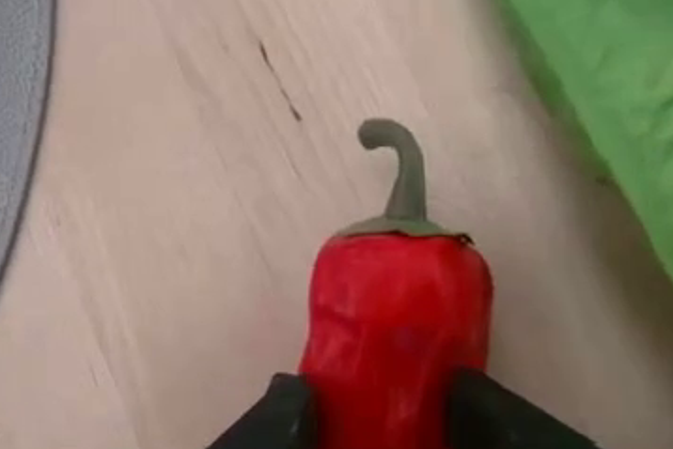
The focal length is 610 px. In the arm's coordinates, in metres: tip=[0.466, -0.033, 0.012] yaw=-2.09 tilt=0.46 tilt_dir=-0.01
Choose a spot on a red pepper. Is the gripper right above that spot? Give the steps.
Red pepper: at (384, 408)
Where the gripper would land: (374, 407)
Gap right in the picture ≈ 0.003 m
Gap up in the picture ≈ 0.002 m
Picture right, in the arm's axes = (cos(yaw), sin(yaw)) = (cos(-2.09), sin(-2.09)) = (-0.496, -0.868)
Picture up, in the arm's axes = (-sin(yaw), cos(yaw)) = (0.868, -0.496)
Move = gap right × picture right + gap up × picture up = 0.003 × (-0.496, -0.868) + 0.002 × (0.868, -0.496) = (0.000, -0.004) m
New position = tip + move = (0.466, -0.033) + (0.000, -0.004) = (0.466, -0.037) m
Length of the move = √(0.000² + (-0.004)²) = 0.004 m
Lined up (within 0.02 m)? 0.004 < 0.02, so yes
